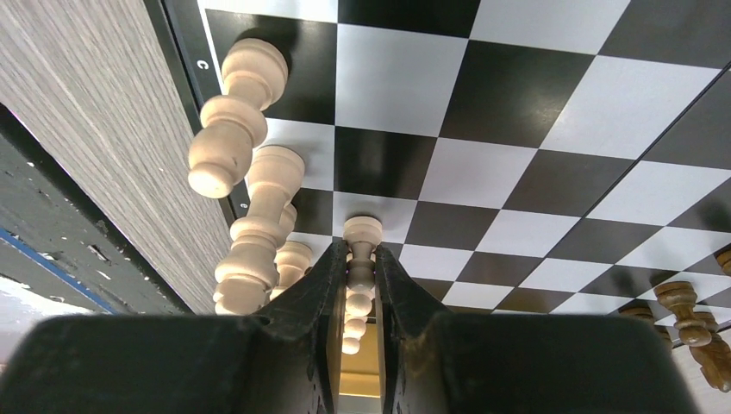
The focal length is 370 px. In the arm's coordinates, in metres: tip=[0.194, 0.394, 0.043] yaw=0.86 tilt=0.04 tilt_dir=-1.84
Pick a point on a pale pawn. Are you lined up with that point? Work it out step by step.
Pale pawn: at (362, 231)
Where the gripper would land: (360, 250)
Gap right in the image ≈ 0.002 m
Gap up in the image ≈ 0.003 m
Image right, in the arm's axes = (cos(yaw), sin(yaw)) = (cos(0.86), sin(0.86)) = (0.652, 0.758)
Image up, in the arm's axes = (-sin(yaw), cos(yaw)) = (-0.758, 0.652)
Move = gap right × image right + gap up × image up = 0.002 × (0.652, 0.758) + 0.003 × (-0.758, 0.652) = (-0.001, 0.003) m
New position = tip + move = (0.194, 0.394) + (-0.001, 0.003) = (0.193, 0.397) m
Length of the move = √((-0.001)² + 0.003²) = 0.003 m
Lined up (within 0.02 m)? 0.003 < 0.02, so yes
